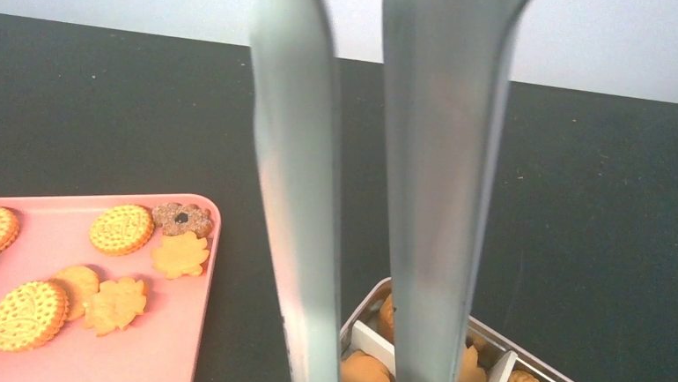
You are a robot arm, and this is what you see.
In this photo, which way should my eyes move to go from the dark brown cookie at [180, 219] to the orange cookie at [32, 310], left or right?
left
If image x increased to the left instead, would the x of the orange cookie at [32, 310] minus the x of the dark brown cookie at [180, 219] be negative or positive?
positive
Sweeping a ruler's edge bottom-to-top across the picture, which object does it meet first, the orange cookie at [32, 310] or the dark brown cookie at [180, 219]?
the orange cookie
